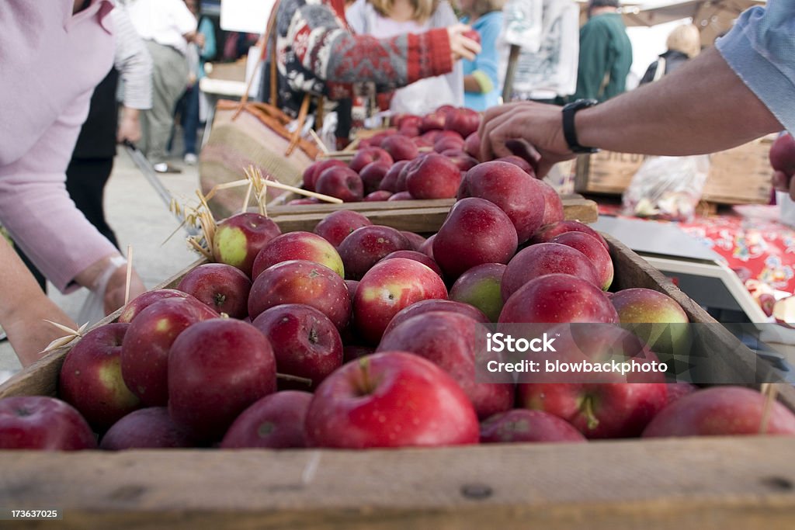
what is distance of the wooden crate at (404, 213) to the camera
(1) 90.9 inches
(2) 64.8 inches
(3) 32.9 inches
(4) 46.2 inches
(3) 32.9 inches
What's the camera depth reading for the wooden stick at (303, 192)?
(1) 31.9 inches
(2) 20.7 inches
(1) 31.9 inches
Kindly provide the distance between the wooden stick at (303, 192) and the wooden crate at (404, 213).
(1) 32.1 inches
(2) 8.3 inches
(3) 4.2 inches
(4) 16.3 inches
(3) 4.2 inches
Camera distance of the wristwatch?
(1) 25.7 inches
(2) 52.0 inches
(3) 36.5 inches
(4) 18.0 inches
(3) 36.5 inches
Tell me the distance between the camera and the point at (446, 327).
(1) 20.0 inches
(2) 30.3 inches
(1) 20.0 inches
Identify the one closer to the camera: the point at (43, 50) or the point at (199, 410).
(1) the point at (199, 410)
(2) the point at (43, 50)
(1) the point at (199, 410)
